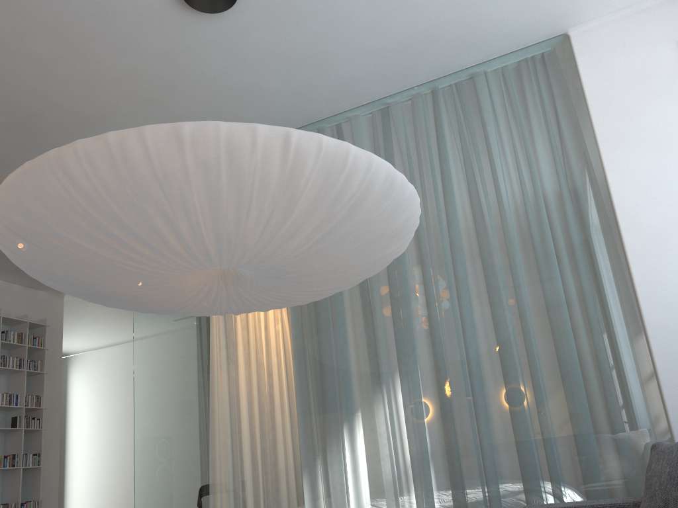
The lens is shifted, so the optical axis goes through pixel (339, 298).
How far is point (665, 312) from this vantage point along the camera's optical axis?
2.54 meters

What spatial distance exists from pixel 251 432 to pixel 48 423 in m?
3.34

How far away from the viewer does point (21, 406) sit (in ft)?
16.9

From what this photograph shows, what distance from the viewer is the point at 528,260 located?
2.82 metres

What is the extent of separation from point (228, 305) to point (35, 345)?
3.90 m

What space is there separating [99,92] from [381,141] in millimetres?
1521

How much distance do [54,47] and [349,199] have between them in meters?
1.91

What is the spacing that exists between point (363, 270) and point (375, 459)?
3.82ft

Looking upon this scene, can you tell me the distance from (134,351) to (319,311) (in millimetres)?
1310

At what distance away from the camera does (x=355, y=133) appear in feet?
11.1

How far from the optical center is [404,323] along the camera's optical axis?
3.02 metres

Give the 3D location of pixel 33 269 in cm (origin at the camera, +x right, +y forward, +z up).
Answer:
(-101, 194, 9)

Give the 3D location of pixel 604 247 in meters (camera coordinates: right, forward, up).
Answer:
(1.22, 2.70, 0.23)

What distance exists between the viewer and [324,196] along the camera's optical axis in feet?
5.44

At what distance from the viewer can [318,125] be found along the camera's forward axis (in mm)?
3506

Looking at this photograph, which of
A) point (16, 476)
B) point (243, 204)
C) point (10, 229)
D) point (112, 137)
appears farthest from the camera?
point (16, 476)

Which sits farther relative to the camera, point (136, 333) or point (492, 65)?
point (136, 333)

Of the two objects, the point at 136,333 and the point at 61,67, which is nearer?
the point at 61,67

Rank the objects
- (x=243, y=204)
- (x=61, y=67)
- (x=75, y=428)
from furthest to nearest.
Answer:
(x=75, y=428)
(x=61, y=67)
(x=243, y=204)

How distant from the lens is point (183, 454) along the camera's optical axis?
3.39 metres

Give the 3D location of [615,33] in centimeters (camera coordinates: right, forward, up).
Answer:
(136, 289, 131)

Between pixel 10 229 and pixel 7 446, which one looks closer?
pixel 10 229

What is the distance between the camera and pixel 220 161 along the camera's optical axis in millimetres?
1488
